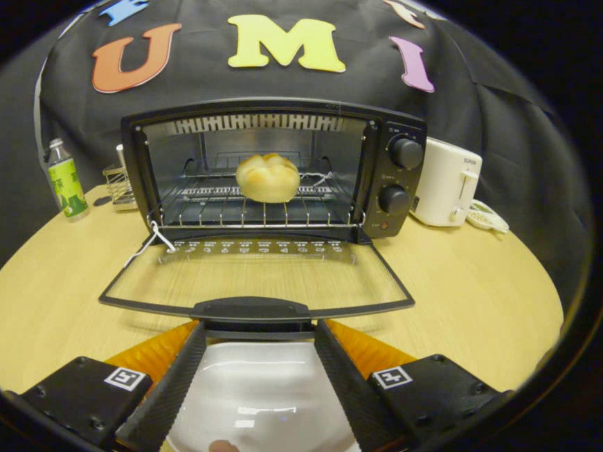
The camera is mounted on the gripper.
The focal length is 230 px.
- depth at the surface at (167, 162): 23.9 cm
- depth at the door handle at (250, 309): 13.9 cm
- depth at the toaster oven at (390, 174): 22.9 cm
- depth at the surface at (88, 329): 12.3 cm
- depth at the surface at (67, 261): 19.7 cm
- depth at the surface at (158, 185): 22.0 cm
